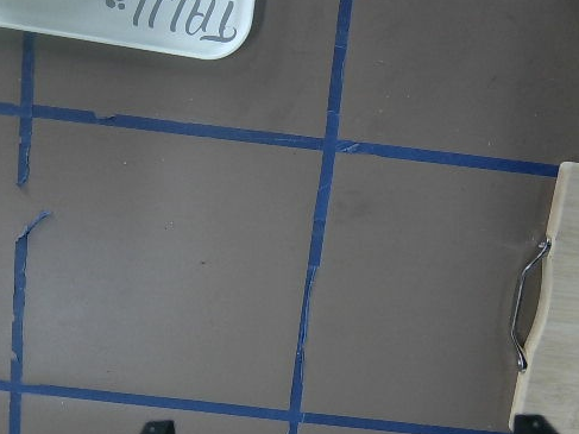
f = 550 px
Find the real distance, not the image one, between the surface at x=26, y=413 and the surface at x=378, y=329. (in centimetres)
31.7
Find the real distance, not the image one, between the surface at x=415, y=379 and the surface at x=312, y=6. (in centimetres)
32.2
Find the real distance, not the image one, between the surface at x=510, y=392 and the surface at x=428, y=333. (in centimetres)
9.2
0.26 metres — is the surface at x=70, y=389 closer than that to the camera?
No.
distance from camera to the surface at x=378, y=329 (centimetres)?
47.1
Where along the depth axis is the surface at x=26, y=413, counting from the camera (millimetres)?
485
